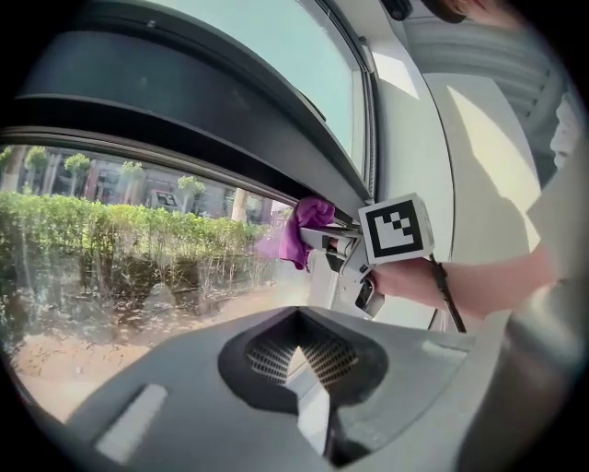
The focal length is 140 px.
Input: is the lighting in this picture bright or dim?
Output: it's bright, with strong daylight and some sharp patches of sun.
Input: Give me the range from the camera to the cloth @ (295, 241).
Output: I'd say 262mm.
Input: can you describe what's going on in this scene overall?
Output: a hand-held gripper with a black and white square marker on it is holding a purple cloth against a window, as if wiping the glass. outside there's a green hedge with some small trees and a building behind it. a person's arm reaches in from the right, and the view has a round fisheye look with dark corners.
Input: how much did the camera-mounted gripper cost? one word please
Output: unknown
